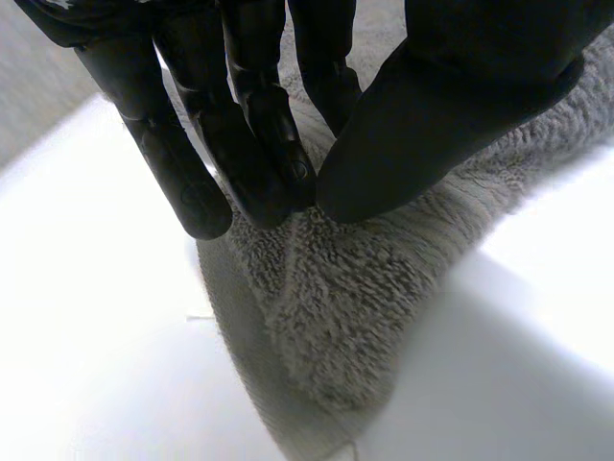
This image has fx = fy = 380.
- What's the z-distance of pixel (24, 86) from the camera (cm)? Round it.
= 53
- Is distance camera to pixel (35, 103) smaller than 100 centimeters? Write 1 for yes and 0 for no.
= 1
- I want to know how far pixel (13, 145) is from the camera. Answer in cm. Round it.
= 55
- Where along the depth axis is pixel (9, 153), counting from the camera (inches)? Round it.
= 22
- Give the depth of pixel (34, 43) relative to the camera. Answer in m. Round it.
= 0.51
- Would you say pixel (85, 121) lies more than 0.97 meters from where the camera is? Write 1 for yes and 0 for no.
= 0
